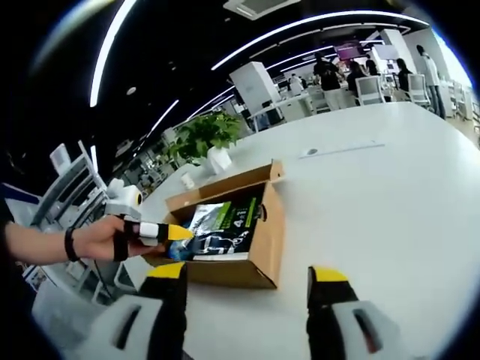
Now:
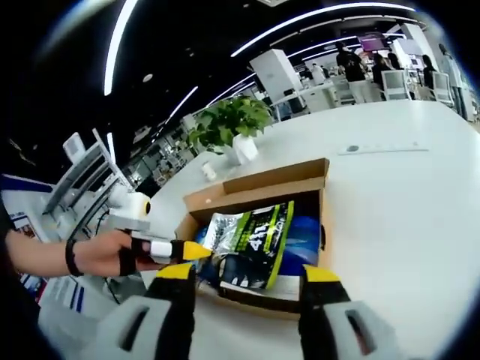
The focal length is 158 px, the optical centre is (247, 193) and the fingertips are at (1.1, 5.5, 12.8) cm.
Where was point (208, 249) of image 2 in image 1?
[190, 231]
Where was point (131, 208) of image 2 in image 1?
[125, 197]
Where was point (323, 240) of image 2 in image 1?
[264, 215]
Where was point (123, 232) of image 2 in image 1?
[117, 217]
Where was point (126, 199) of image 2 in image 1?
[121, 191]
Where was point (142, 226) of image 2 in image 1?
[134, 214]
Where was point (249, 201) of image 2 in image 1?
[215, 196]
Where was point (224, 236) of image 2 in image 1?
[202, 223]
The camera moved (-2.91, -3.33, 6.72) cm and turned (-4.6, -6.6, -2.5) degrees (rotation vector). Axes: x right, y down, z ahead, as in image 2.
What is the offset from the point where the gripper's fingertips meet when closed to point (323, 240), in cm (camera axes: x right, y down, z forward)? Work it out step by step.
Match in image 1: (264, 215)
Lens distortion: too large to triangulate
Depth by eye ≈ 14.4 cm
Right of the camera ≈ 7.8 cm
Down from the camera ≈ 4.8 cm
From the fingertips = (right, down, depth) - fingertips = (7.8, 4.8, 14.4) - (1.1, 5.5, 12.8) = (6.7, -0.7, 1.6) cm
Would closing now pinch that exact spot? no
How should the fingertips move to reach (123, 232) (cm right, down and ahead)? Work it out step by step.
Match in image 1: (117, 217)
Lens distortion: too large to triangulate
Depth by eye ≈ 17.8 cm
Right of the camera ≈ -18.6 cm
Down from the camera ≈ 5.9 cm
From the fingertips = (right, down, depth) - fingertips = (-18.6, 5.9, 17.8) - (1.1, 5.5, 12.8) = (-19.7, 0.4, 5.0) cm
Would closing now pinch that exact spot? no
